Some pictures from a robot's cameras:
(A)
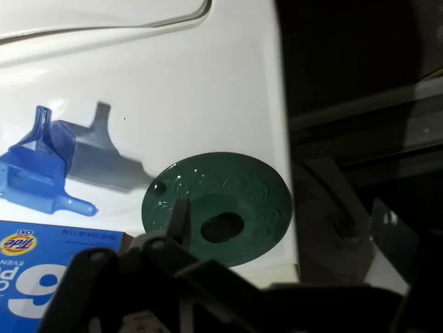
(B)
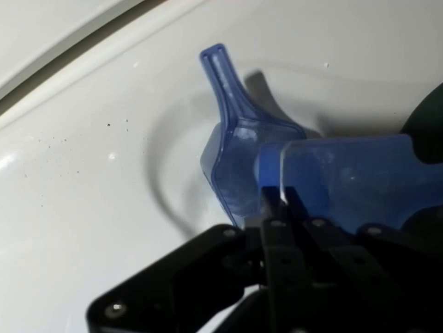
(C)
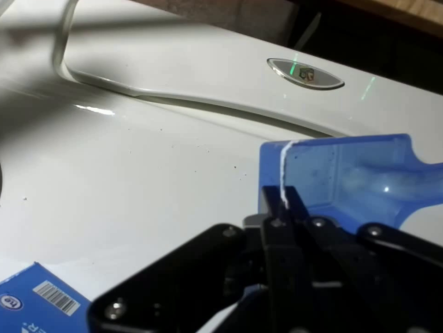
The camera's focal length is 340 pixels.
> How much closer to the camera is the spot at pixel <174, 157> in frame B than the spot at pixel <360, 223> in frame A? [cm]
83.8 cm
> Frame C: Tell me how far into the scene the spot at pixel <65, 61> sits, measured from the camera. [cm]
Around 35.5 cm
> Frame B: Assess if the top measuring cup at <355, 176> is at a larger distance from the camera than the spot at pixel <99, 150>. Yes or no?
No
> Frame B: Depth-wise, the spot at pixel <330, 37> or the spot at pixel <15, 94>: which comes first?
The spot at pixel <15, 94>
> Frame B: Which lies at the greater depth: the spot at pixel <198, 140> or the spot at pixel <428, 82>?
The spot at pixel <428, 82>
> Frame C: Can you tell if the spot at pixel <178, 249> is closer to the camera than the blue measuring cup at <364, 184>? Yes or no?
Yes
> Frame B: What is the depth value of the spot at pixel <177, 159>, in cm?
Around 25.9 cm
